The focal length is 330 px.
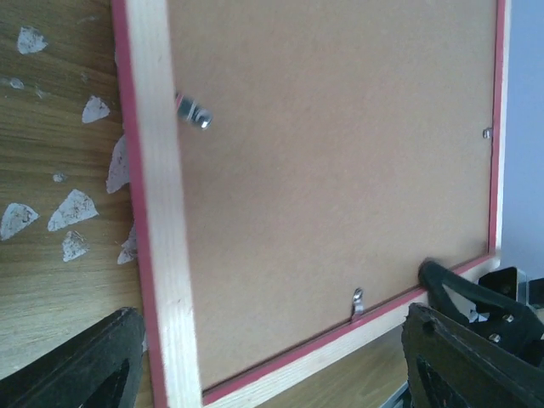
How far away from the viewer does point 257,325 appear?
0.17 meters

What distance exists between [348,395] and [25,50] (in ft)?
1.04

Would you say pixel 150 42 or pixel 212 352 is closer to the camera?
pixel 150 42

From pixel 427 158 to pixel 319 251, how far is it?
135 millimetres

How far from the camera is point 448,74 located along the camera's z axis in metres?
0.27

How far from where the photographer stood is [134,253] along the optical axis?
14.0 centimetres

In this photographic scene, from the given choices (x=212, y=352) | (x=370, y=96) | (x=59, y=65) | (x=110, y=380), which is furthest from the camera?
(x=370, y=96)

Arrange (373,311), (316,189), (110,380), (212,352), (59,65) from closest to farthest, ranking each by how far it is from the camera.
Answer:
(110,380) → (59,65) → (212,352) → (316,189) → (373,311)

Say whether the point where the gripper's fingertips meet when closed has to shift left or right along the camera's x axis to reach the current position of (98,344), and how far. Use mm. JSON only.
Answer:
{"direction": "left", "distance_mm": 38}

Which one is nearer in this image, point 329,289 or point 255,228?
point 255,228

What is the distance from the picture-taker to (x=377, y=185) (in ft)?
0.74

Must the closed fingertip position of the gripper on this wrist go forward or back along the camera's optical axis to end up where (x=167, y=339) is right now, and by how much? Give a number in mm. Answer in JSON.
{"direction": "forward", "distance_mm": 38}

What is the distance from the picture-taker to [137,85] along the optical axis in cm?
11.5

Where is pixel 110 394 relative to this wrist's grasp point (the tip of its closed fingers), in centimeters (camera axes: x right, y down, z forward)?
(-4.0, 1.1, -1.5)

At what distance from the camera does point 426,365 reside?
0.265 ft

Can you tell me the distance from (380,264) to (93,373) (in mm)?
203

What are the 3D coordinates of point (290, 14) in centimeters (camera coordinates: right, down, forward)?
(1.0, -9.9, 16.9)

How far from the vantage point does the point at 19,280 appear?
110mm

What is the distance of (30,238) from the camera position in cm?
11.2

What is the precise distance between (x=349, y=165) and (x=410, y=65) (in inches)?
3.80

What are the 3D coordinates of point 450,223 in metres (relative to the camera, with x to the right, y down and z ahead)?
(0.163, 0.014, 0.299)

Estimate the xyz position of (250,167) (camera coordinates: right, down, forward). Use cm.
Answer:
(-1.0, -2.0, 16.2)

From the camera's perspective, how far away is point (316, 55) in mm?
182

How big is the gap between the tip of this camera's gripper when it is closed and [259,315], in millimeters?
83

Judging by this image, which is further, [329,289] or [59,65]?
[329,289]

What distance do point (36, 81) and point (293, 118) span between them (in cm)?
11.2

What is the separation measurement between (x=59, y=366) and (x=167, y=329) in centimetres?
7.3
